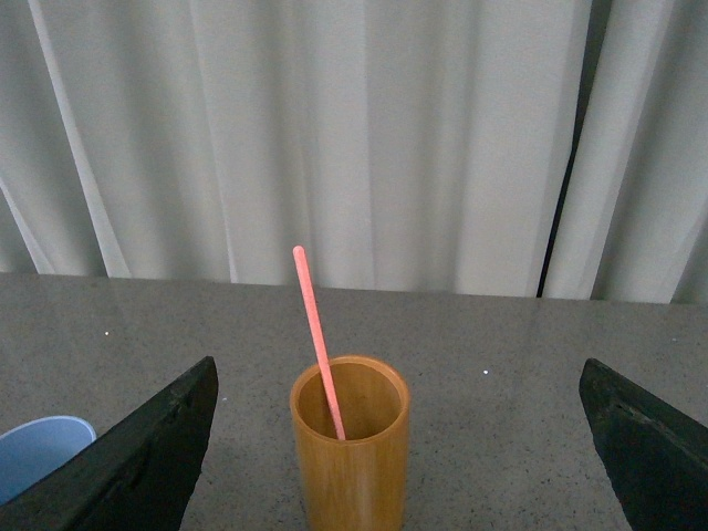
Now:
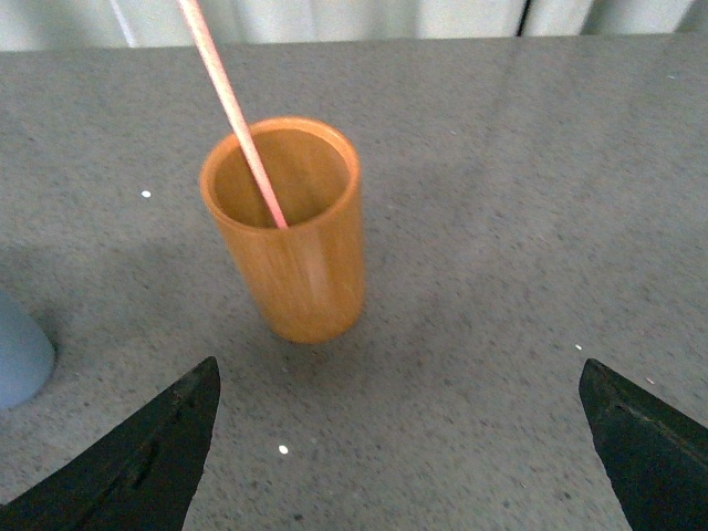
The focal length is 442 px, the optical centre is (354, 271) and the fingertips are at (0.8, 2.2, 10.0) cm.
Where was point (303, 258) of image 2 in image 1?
[360, 470]
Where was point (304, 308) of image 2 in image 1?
[352, 518]
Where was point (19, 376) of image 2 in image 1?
out of view
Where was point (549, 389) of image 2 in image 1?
out of view
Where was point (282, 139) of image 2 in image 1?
[351, 371]
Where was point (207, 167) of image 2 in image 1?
[297, 385]
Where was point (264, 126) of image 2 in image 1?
[339, 360]
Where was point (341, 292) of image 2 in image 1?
[385, 508]
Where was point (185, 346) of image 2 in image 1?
out of view
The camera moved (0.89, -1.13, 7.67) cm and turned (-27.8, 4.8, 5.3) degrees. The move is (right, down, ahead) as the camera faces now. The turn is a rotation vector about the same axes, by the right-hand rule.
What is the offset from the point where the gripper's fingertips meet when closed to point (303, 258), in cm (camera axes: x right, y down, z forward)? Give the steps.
Same point in image 1: (360, 470)
Lens distortion: small
With the camera's turn undone = (360, 470) rotated by (27.8, -4.8, -5.3) degrees = (331, 244)
Shift in x = 331 - 303 = 28 px
Pixels from centre = 331 - 354 = -23 px
Depth = (focal length × move right - pixels from centre × move ahead) / shift = (442 × 0.89 - (-23) × 7.67) / 28 = (393.38 - (-176.41)) / 28 = 569.79 / 28 = 20.3 cm
Right of the camera = (x - centre x) × depth / focal length = (303 - 354) × 20.3 / 442 = -2.3 cm
Down from the camera = (y - centre y) × depth / focal length = (258 - 271) × 20.3 / 442 = -0.6 cm
Offset = (right, down, depth) - fingertips = (-2.3, -0.6, 20.3) - (0.8, 2.2, 10.0) = (-3.1, -2.8, 10.3) cm
Between the fingers? no
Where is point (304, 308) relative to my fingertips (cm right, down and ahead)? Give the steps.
Same point in image 1: (352, 518)
Lens distortion: small, but the point shifts too little to triangulate reliably
Depth by eye ≈ 25.1 cm
Right of the camera = (x - centre x) × depth / focal length = (304 - 354) × 25.1 / 442 = -2.8 cm
Down from the camera = (y - centre y) × depth / focal length = (308 - 271) × 25.1 / 442 = 2.1 cm
Offset = (right, down, depth) - fingertips = (-2.8, 2.1, 25.1) - (0.8, 2.2, 10.0) = (-3.6, -0.1, 15.1) cm
Between the fingers? no
